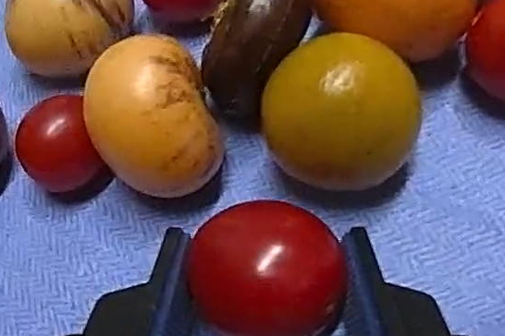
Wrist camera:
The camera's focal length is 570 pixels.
If the yellow-green fruit located at (339, 113) were knocked straight sideways toward the closer of the photo's left and right edges, which edge would it head for, left or right?
a. left
b. right
-> b
If this image were split down the middle into two tiles, which tile would lack the yellow-green fruit located at (339, 113), left or right?
a. left
b. right
-> a
